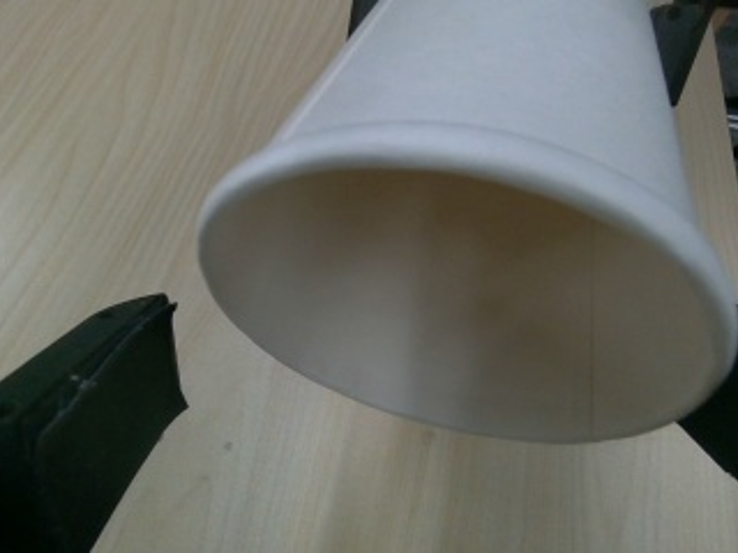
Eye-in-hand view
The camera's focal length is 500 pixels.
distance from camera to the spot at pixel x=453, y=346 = 4.4 inches
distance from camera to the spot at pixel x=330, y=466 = 8.3 inches
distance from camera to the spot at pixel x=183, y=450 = 8.3 inches
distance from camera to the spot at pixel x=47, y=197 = 10.6 inches
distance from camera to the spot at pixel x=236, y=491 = 8.1 inches
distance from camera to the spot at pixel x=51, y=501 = 2.4 inches
